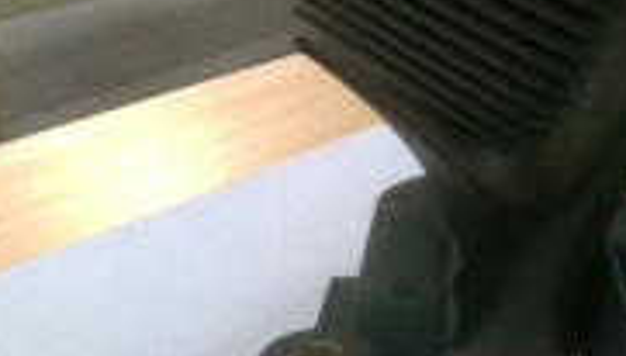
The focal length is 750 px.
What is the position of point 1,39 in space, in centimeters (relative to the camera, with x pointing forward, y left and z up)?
(152.2, 56.9, 25.7)

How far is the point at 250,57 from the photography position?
1.71 meters

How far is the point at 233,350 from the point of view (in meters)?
0.21

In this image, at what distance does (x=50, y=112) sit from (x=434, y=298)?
5.095 feet

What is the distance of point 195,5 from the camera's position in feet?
5.73

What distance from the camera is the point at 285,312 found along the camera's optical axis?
0.731 feet

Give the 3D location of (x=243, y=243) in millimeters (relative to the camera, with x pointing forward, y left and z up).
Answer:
(249, 21, -21)

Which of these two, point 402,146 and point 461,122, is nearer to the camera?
point 461,122

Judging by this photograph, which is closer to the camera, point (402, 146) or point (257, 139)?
point (402, 146)

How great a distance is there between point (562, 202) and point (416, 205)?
26mm

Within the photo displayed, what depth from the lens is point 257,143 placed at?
329mm

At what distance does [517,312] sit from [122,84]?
1581 mm

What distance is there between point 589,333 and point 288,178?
0.640 feet

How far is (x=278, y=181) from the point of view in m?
0.27

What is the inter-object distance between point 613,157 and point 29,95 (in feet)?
5.20

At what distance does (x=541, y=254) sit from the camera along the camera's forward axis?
0.264ft

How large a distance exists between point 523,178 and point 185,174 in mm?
248

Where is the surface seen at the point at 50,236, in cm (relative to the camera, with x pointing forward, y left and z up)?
(28.5, 9.1, -2.1)

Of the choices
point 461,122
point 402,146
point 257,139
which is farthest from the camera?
point 257,139

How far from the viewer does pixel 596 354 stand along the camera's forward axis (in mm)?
84

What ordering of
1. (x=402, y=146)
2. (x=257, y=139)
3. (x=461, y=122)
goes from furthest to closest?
(x=257, y=139) → (x=402, y=146) → (x=461, y=122)

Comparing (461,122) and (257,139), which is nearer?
(461,122)

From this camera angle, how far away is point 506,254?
8.3 centimetres
